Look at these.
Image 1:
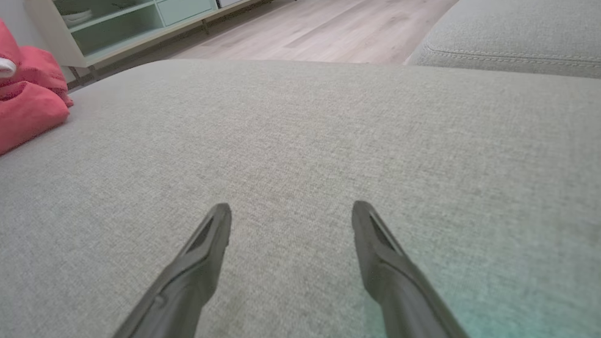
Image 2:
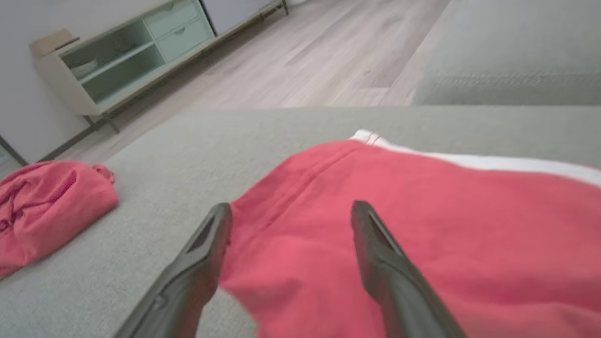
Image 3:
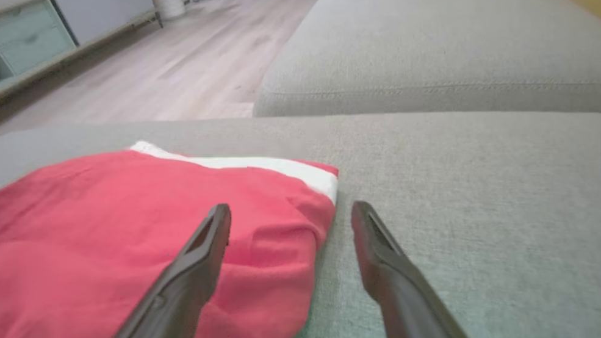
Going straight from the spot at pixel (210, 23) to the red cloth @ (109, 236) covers 279 centimetres.
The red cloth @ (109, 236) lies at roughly 13 centimetres from the camera.
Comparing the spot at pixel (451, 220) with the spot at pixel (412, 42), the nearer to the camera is the spot at pixel (451, 220).
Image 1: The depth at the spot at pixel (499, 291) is 9 centimetres.
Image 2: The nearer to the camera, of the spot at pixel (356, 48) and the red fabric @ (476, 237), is the red fabric @ (476, 237).
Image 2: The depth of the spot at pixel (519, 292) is 10 centimetres.
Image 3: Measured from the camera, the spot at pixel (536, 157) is 21 centimetres away.
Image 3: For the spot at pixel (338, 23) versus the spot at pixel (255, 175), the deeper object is the spot at pixel (338, 23).
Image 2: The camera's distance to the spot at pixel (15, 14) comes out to 156 centimetres.
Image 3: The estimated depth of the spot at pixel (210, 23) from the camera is 254 centimetres.
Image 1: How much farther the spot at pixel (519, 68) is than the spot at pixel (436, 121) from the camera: 18 centimetres.
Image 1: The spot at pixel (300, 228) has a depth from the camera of 12 centimetres.
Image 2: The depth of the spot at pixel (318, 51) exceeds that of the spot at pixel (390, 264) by 168 centimetres.
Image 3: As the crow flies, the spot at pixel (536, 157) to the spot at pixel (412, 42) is 31 centimetres.
